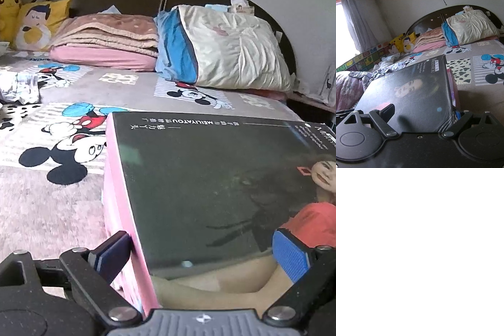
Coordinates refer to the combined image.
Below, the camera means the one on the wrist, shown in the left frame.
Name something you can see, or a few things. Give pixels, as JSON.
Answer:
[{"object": "pink box", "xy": [113, 189]}]

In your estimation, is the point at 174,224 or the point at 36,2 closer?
the point at 174,224

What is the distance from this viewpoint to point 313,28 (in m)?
1.584

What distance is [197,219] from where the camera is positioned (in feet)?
0.487

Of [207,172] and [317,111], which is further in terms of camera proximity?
[317,111]

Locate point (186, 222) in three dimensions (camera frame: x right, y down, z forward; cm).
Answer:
(1.0, 3.0, 14.5)

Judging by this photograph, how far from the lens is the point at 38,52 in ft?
4.255

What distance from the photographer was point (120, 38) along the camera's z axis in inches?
47.16

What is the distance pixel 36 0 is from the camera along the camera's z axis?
1.386 metres

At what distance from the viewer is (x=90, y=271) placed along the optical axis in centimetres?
8.4

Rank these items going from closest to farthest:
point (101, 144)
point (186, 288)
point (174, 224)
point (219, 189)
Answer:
point (186, 288), point (174, 224), point (219, 189), point (101, 144)

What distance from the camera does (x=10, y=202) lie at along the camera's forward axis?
1.175ft

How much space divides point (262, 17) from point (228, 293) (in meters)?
1.874

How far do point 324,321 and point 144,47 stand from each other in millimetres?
1313

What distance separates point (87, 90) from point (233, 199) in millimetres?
800

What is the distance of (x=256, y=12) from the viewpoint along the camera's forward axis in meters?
1.509

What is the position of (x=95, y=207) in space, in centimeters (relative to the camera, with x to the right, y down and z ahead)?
(-10.7, 5.7, 38.9)

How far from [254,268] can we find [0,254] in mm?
302
